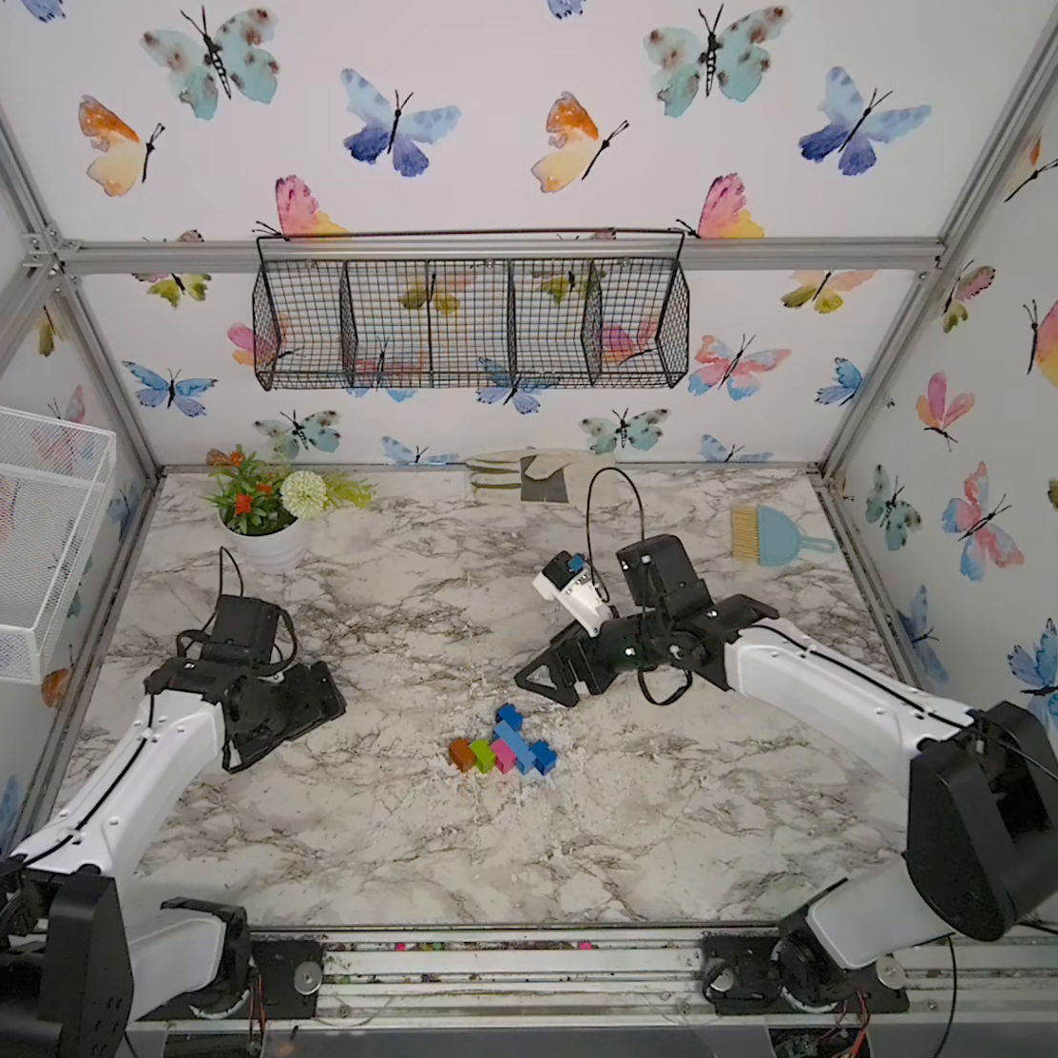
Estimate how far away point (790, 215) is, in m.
0.94
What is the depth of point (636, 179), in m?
0.90
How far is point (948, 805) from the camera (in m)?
0.44
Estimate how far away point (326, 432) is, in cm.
122.4
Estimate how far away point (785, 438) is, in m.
1.22
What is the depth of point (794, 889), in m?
0.81
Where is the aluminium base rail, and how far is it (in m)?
(527, 982), 0.764 m
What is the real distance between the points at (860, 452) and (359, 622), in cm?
88.6
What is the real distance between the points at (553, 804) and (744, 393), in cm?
72.1
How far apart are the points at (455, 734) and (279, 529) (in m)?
0.37
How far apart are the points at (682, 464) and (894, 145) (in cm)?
54.4
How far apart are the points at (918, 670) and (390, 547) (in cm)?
80.3
